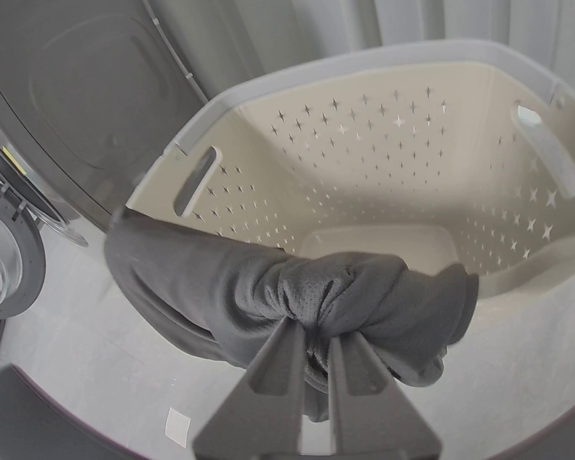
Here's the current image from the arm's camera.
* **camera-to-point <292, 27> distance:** 45.5 cm
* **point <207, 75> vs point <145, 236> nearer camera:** Point <145, 236>
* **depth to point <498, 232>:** 21.2 cm
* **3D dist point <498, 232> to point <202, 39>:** 81.1 cm
